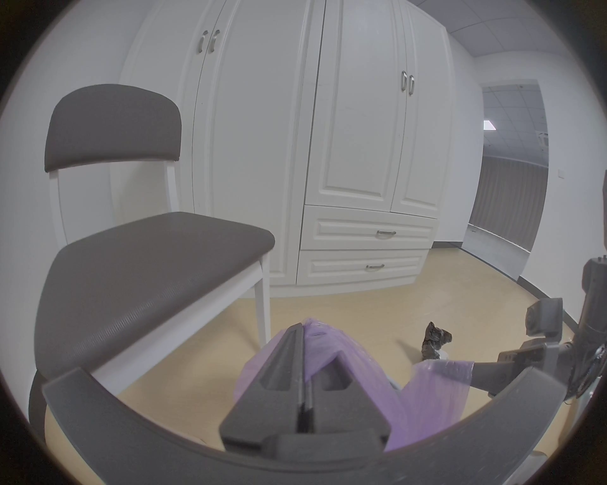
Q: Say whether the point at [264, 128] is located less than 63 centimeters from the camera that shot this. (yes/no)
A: yes
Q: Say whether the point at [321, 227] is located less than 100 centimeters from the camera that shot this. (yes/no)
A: yes
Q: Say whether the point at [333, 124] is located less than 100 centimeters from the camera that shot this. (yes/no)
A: yes
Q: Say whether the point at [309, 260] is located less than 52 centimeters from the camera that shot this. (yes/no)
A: no
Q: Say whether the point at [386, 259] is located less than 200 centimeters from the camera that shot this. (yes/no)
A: yes
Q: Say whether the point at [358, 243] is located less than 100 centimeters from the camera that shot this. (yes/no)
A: yes
